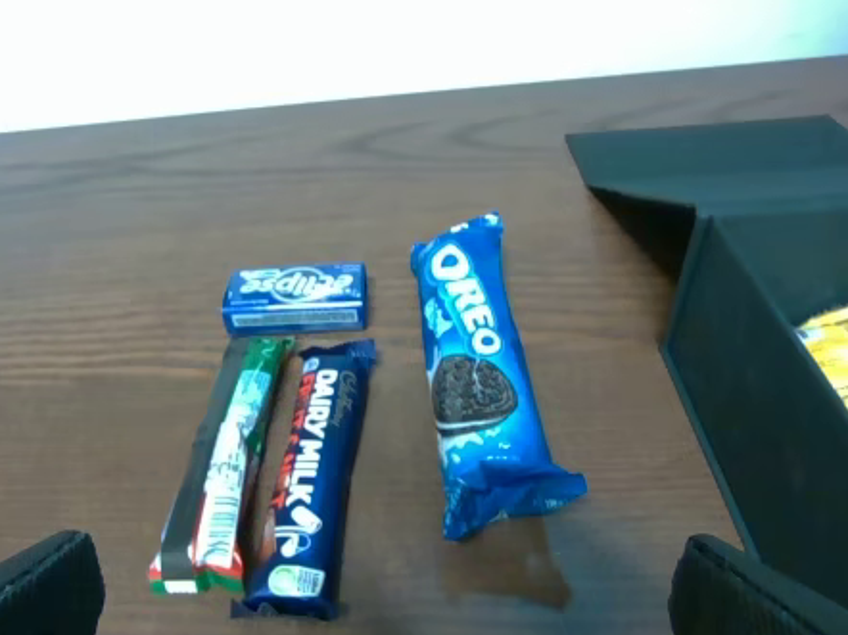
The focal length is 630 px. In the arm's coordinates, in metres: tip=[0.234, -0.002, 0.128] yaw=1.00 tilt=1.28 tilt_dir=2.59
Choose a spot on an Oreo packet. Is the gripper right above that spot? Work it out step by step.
Oreo packet: pixel (505, 482)
Going straight down, the gripper lands: below the picture
Gap right in the picture ≈ 0.038 m
Gap up in the picture ≈ 0.087 m
Picture right, in the arm's axes = (cos(yaw), sin(yaw)) = (cos(1.00), sin(1.00)) = (0.540, 0.841)
Picture up, in the arm's axes = (-sin(yaw), cos(yaw)) = (-0.841, 0.540)
Move = gap right · picture right + gap up · picture up = 0.038 · (0.540, 0.841) + 0.087 · (-0.841, 0.540) = (-0.053, 0.079) m
Goal = tip + move = (0.234, -0.002) + (-0.053, 0.079) = (0.181, 0.077) m
Length of the move = √((-0.053)² + 0.079²) = 0.095 m
Lined up (within 0.02 m)? 0.095 ≥ 0.02, so no
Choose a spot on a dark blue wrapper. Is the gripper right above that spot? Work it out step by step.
Dark blue wrapper: pixel (292, 586)
Going straight down, the gripper lands: below the picture
Gap right in the picture ≈ -0.041 m
Gap up in the picture ≈ 0.059 m
Picture right, in the arm's axes = (cos(yaw), sin(yaw)) = (cos(1.00), sin(1.00)) = (0.540, 0.841)
Picture up, in the arm's axes = (-sin(yaw), cos(yaw)) = (-0.841, 0.540)
Move = gap right · picture right + gap up · picture up = -0.041 · (0.540, 0.841) + 0.059 · (-0.841, 0.540) = (-0.072, -0.003) m
Goal = tip + move = (0.234, -0.002) + (-0.072, -0.003) = (0.162, -0.005) m
Length of the move = √((-0.072)² + (-0.003)²) = 0.072 m
Lined up (within 0.02 m)? 0.072 ≥ 0.02, so no
